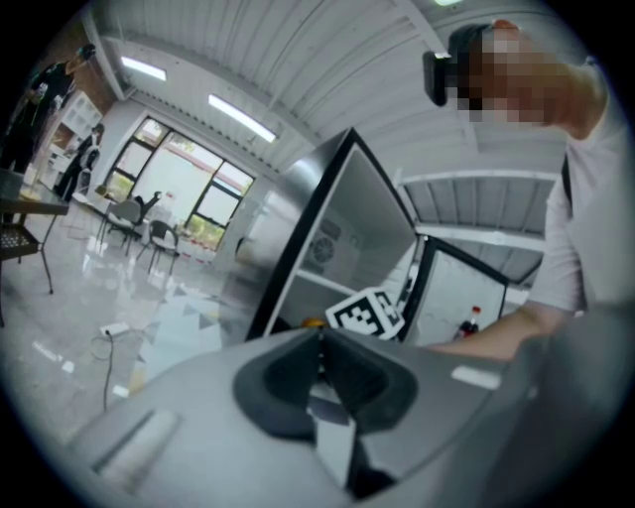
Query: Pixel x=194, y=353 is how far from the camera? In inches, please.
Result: 7.8
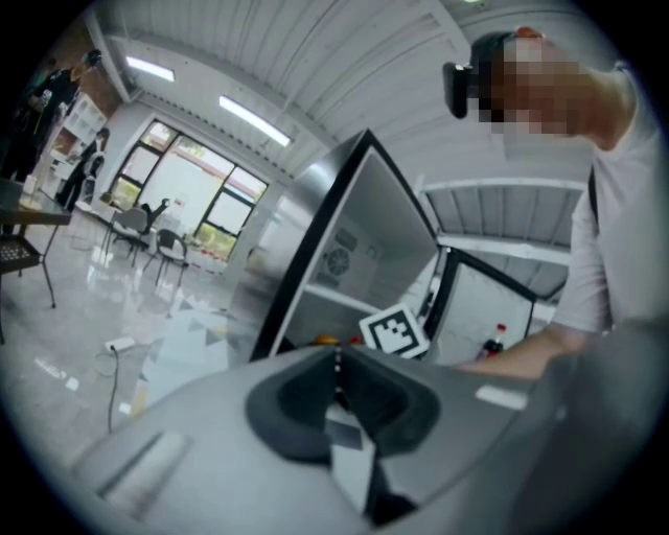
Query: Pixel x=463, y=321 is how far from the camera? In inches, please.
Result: 14.3
